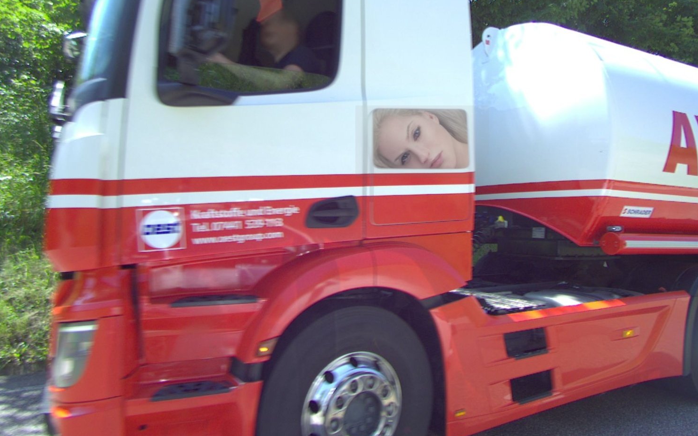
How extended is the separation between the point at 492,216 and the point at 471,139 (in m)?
0.49

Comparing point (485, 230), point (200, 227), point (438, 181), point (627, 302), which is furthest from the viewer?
point (627, 302)

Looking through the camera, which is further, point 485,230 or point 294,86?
point 485,230

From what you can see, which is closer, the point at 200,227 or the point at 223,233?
the point at 223,233

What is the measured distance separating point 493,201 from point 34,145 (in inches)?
287

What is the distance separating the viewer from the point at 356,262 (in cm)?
271

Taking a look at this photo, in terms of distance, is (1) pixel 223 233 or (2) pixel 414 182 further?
(2) pixel 414 182

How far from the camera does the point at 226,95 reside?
235cm

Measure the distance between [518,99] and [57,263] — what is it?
18.2 ft

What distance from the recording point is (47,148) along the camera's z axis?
24.0 feet

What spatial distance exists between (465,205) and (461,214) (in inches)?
2.4

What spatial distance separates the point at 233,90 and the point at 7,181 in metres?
5.81

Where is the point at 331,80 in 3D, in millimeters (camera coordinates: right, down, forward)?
(-86, -648, 2279)

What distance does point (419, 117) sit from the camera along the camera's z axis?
265cm

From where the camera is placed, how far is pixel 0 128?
728 cm

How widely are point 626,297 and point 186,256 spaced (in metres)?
3.17

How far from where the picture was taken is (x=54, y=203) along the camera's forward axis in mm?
6428

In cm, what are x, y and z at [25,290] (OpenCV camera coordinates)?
(-374, 81, 529)

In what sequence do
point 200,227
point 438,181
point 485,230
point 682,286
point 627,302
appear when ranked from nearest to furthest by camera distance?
point 200,227 < point 438,181 < point 485,230 < point 627,302 < point 682,286

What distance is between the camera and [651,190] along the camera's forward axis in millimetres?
3895

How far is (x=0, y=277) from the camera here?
209 inches

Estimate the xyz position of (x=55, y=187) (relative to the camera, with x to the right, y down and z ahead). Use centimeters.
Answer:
(-419, -42, 655)

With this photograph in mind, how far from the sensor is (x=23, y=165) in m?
6.79
